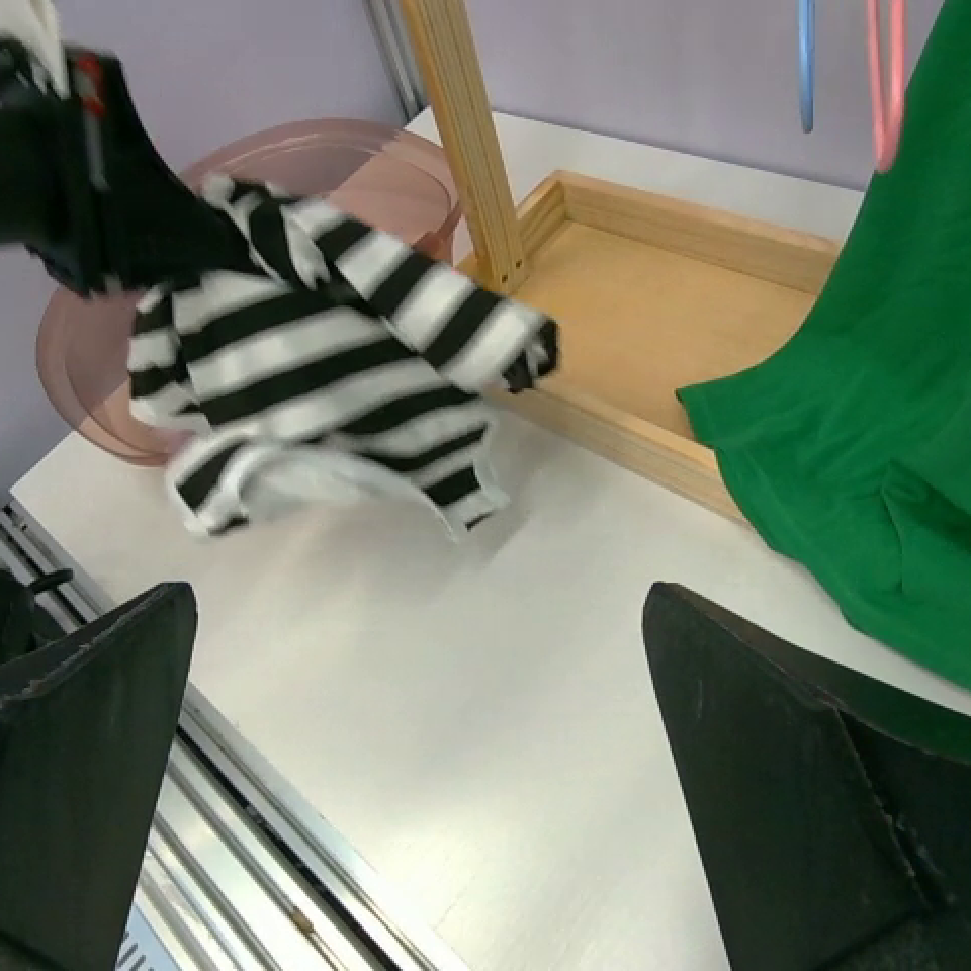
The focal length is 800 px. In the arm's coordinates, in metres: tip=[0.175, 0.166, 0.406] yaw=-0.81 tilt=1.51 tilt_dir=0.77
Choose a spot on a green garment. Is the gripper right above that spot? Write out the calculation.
Green garment: pixel (919, 464)
Spot straight below the gripper: (626, 916)
Gap right in the picture ~ 0.206 m
Gap up in the picture ~ 0.203 m
Picture right, in the arm's axes = (cos(yaw), sin(yaw)) = (cos(-0.81), sin(-0.81)) = (0.689, -0.724)
Picture up, in the arm's axes = (-sin(yaw), cos(yaw)) = (0.724, 0.689)
Move = gap right * picture right + gap up * picture up = 0.206 * (0.689, -0.724) + 0.203 * (0.724, 0.689) = (0.289, -0.009) m
New position = tip + move = (0.175, 0.166) + (0.289, -0.009) = (0.464, 0.157) m
Length of the move = sqrt(0.289**2 + (-0.009)**2) = 0.289 m
Lined up (within 0.02 m)? 0.289 >= 0.02, so no
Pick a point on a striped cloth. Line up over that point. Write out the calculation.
Striped cloth: pixel (326, 373)
Spot straight below the gripper: (626, 916)
Gap right in the picture ~ -0.100 m
Gap up in the picture ~ 0.236 m
Picture right, in the arm's axes = (cos(yaw), sin(yaw)) = (cos(-0.81), sin(-0.81)) = (0.689, -0.724)
Picture up, in the arm's axes = (-sin(yaw), cos(yaw)) = (0.724, 0.689)
Move = gap right * picture right + gap up * picture up = -0.100 * (0.689, -0.724) + 0.236 * (0.724, 0.689) = (0.102, 0.235) m
New position = tip + move = (0.175, 0.166) + (0.102, 0.235) = (0.277, 0.401) m
Length of the move = sqrt(0.102**2 + 0.235**2) = 0.256 m
Lined up before the move (within 0.02 m)? 0.256 >= 0.02, so no
